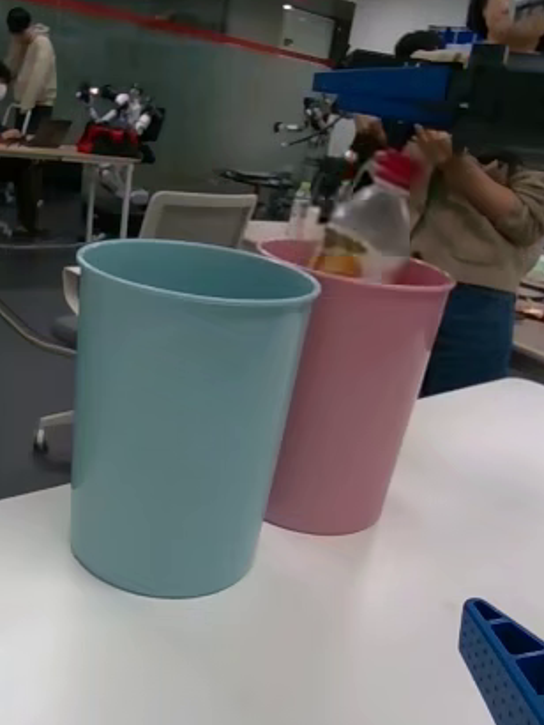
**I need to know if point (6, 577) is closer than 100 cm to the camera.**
yes

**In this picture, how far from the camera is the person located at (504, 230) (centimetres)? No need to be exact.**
From the lens, the person located at (504, 230) is about 150 cm away.

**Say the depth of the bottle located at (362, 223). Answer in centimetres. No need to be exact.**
In camera coordinates, the bottle located at (362, 223) has a depth of 53 cm.

